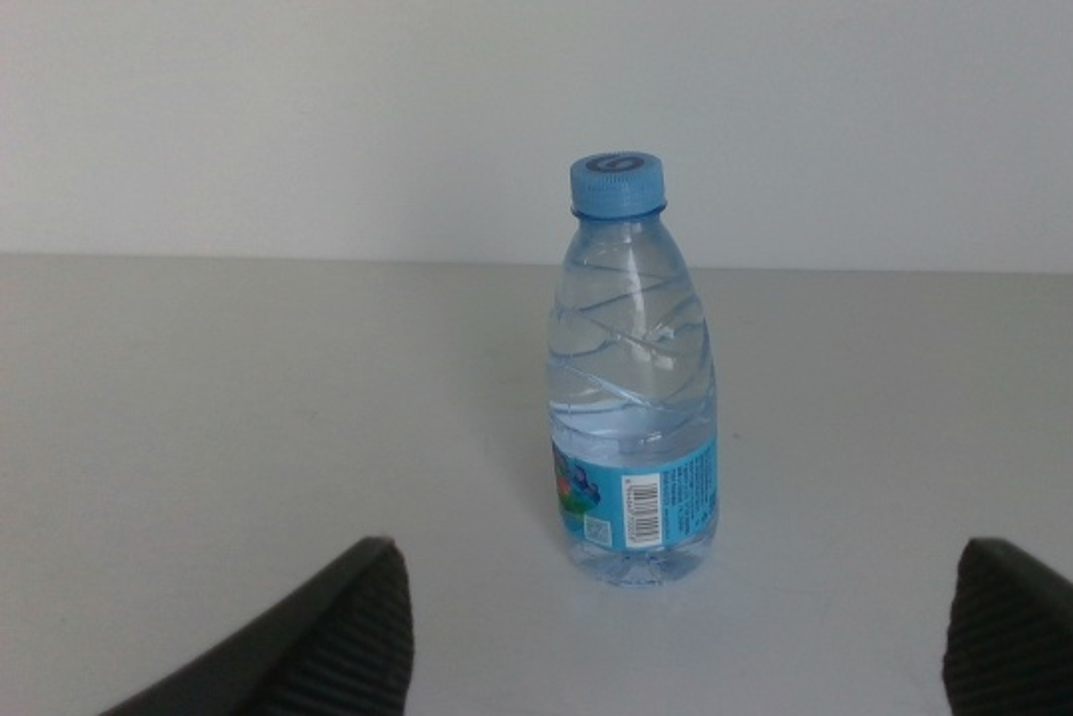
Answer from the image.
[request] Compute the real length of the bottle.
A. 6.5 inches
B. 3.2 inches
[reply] A.
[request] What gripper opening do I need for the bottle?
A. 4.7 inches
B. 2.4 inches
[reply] B.
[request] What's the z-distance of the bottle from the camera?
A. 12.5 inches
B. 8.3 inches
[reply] A.
